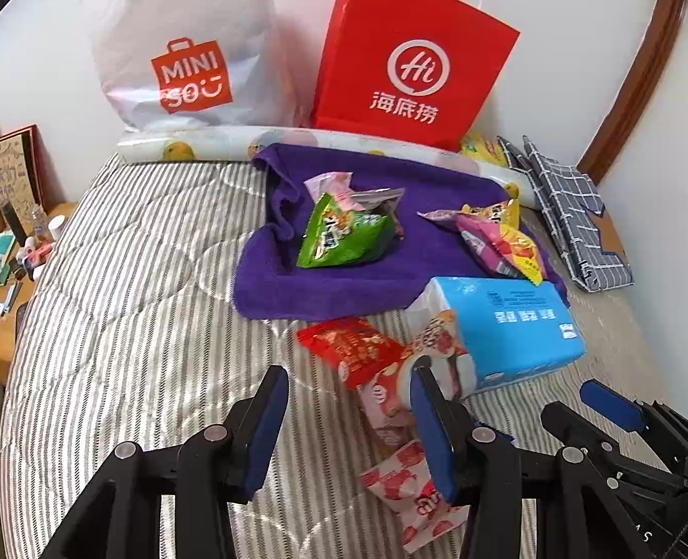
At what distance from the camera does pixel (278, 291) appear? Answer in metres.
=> Depth: 0.22 metres.
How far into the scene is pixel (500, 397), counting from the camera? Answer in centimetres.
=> I'd estimate 24 centimetres.
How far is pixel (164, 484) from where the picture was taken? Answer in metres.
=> Looks like 0.06 metres.
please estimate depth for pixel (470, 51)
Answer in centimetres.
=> 31 centimetres, roughly.
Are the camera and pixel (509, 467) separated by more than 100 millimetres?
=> No.
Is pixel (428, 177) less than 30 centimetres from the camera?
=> No.
